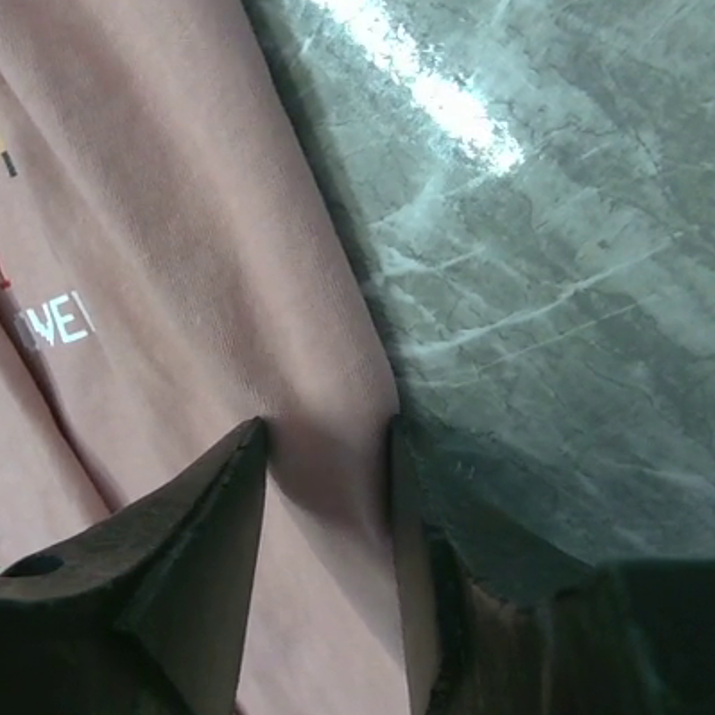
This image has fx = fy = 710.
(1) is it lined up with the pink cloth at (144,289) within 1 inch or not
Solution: No
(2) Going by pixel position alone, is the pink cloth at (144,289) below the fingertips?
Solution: No.
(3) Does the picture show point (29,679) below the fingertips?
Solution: Yes.
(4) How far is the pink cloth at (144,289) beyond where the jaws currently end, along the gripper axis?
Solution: It's 32 millimeters.
